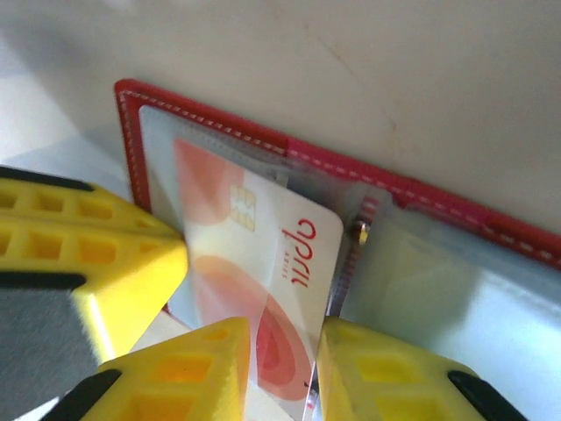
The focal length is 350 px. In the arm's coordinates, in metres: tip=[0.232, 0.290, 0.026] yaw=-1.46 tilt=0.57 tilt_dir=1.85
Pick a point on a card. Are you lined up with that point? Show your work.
Card: at (255, 246)
Where the gripper would land: (288, 327)
Offset right in the picture ≈ -0.013 m
Offset up in the picture ≈ 0.022 m
Picture right, in the arm's axes = (cos(yaw), sin(yaw)) = (cos(-1.46), sin(-1.46)) = (0.111, -0.994)
Picture up, in the arm's axes = (-sin(yaw), cos(yaw)) = (0.994, 0.111)
Move = offset right × picture right + offset up × picture up = -0.013 × (0.111, -0.994) + 0.022 × (0.994, 0.111) = (0.020, 0.015) m
New position = tip + move = (0.232, 0.290) + (0.020, 0.015) = (0.252, 0.305) m
Distance to move = √(0.020² + 0.015²) = 0.025 m
Lined up (within 0.02 m)? 0.025 ≥ 0.02, so no
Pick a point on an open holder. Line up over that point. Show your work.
Open holder: at (211, 118)
Where the gripper would land: (288, 327)
Offset right in the picture ≈ -0.028 m
Offset up in the picture ≈ 0.051 m
Picture right, in the arm's axes = (cos(yaw), sin(yaw)) = (cos(-1.46), sin(-1.46)) = (0.111, -0.994)
Picture up, in the arm's axes = (-sin(yaw), cos(yaw)) = (0.994, 0.111)
Move = offset right × picture right + offset up × picture up = -0.028 × (0.111, -0.994) + 0.051 × (0.994, 0.111) = (0.048, 0.033) m
New position = tip + move = (0.232, 0.290) + (0.048, 0.033) = (0.280, 0.323) m
Distance to move = √(0.048² + 0.033²) = 0.058 m
Lined up to begin with (within 0.02 m)? 0.058 ≥ 0.02, so no
